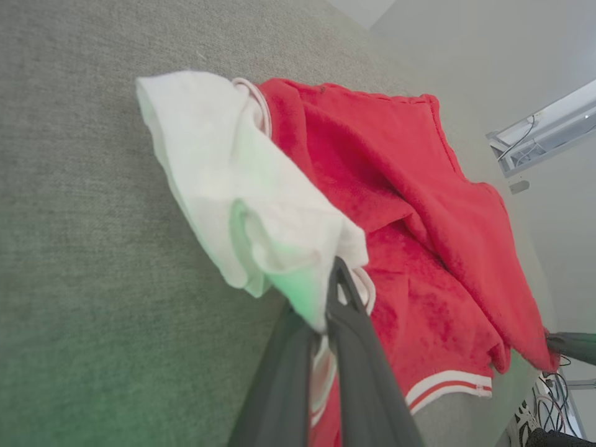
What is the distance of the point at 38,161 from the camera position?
0.368 feet

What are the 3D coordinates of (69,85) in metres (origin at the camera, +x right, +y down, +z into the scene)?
(-0.092, -0.056, 0.126)

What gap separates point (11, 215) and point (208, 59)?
121 millimetres

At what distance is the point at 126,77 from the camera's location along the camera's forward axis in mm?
142

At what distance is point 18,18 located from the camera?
12.4 cm

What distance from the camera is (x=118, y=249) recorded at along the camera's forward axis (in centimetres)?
11.8

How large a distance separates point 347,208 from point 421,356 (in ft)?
0.361

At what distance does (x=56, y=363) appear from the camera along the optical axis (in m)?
0.100

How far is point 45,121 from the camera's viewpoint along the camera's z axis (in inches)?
4.62

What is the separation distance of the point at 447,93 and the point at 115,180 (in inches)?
17.80

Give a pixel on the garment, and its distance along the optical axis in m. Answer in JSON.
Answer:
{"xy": [428, 205], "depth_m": 0.201}

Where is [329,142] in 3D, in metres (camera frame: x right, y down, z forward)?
(0.019, -0.050, 0.187)

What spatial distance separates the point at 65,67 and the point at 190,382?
136 mm

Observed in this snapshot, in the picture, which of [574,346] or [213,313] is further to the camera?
[574,346]

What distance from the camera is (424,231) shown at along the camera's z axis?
0.689 feet

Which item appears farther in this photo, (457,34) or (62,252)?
(457,34)

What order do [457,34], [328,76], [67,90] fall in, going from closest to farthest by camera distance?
[67,90]
[328,76]
[457,34]

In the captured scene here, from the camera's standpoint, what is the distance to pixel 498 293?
241 mm
